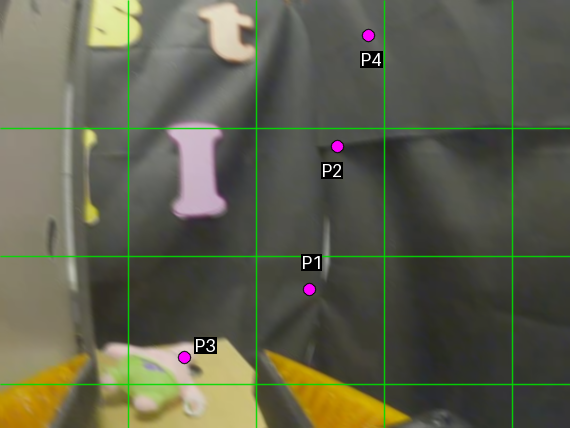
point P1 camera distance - 44.2 inches
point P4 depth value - 32.2 inches
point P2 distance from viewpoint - 40.4 inches
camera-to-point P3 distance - 26.8 inches
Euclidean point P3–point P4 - 42.1 inches
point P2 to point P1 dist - 21.0 inches
